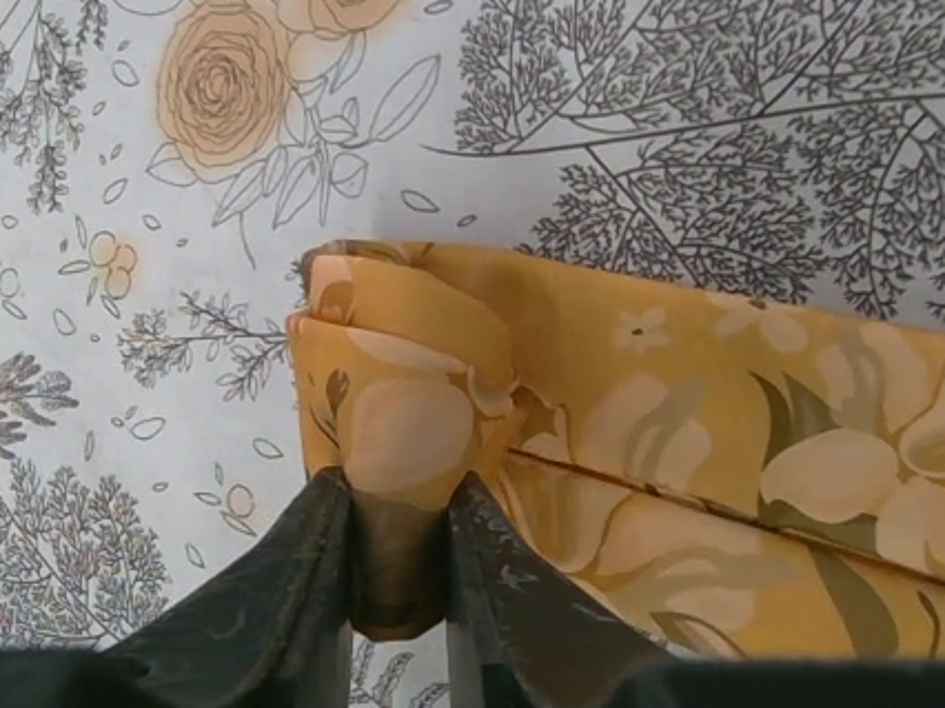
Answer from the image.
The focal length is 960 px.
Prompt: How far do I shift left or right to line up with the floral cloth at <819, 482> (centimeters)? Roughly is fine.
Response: right by 6 cm

